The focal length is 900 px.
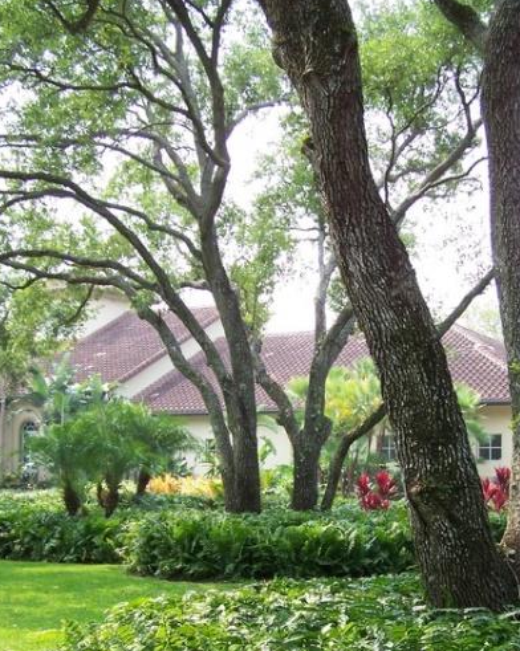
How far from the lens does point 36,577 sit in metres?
11.0

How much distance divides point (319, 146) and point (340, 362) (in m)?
25.3

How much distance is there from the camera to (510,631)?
4323mm

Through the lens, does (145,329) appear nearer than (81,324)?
No

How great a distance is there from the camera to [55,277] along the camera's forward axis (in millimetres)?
15428

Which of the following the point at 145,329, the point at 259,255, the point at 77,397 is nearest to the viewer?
the point at 259,255

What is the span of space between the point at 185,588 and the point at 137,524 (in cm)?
217

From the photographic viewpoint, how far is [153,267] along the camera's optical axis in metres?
14.8

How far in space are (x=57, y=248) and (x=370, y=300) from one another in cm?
1290

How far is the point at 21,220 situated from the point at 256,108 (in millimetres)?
4799

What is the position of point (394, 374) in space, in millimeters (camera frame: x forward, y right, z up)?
(5067, 760, -278)

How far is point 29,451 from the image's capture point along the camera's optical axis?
1533 cm

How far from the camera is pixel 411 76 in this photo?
13.8 m

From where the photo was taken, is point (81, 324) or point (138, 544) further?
point (81, 324)

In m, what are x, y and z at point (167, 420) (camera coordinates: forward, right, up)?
(18.90, -1.95, -2.02)

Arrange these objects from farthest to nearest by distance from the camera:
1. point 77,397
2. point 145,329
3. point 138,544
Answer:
point 145,329 → point 77,397 → point 138,544

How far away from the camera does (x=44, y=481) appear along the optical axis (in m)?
28.5

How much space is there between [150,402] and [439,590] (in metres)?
25.9

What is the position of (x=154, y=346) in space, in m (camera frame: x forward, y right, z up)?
(34.71, -4.10, -0.83)

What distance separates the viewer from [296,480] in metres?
15.6

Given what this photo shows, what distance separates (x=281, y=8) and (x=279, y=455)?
78.1 feet

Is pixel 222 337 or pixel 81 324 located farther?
pixel 222 337

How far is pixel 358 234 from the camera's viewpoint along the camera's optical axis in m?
5.08
